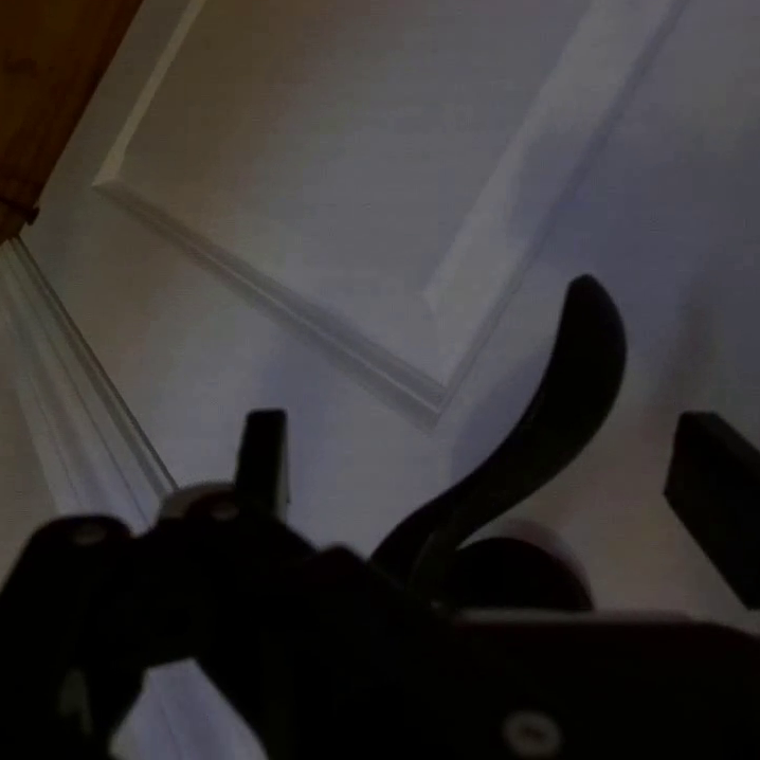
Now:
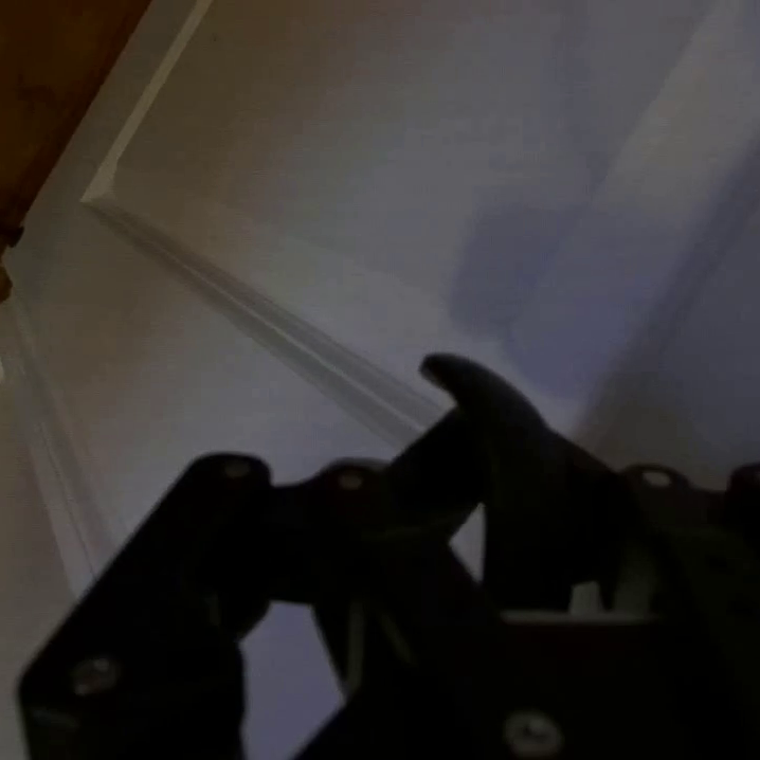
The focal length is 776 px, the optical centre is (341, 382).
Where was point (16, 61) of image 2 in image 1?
[2, 36]
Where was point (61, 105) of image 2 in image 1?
[44, 77]
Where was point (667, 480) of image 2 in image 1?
on the gripper
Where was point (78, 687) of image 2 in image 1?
on the gripper
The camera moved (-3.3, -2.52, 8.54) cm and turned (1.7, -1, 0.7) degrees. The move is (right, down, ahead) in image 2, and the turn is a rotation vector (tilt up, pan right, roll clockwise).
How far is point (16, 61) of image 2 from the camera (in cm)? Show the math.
Same point in image 1: (2, 36)
Lens distortion: small
Without the rotation = (2, 36) rotated by (-1.7, 1, -0.7) degrees = (18, 70)
Parallax in y = 70 - 61 = 9 px, too small to triangulate
Depth ≈ 84.5 cm
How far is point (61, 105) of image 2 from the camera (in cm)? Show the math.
Same point in image 1: (44, 77)
Lens distortion: small
Without the rotation = (44, 77) rotated by (-1.7, 1, -0.7) degrees = (59, 109)
Parallax in y = 109 - 105 = 4 px, too small to triangulate
Depth ≈ 87.7 cm
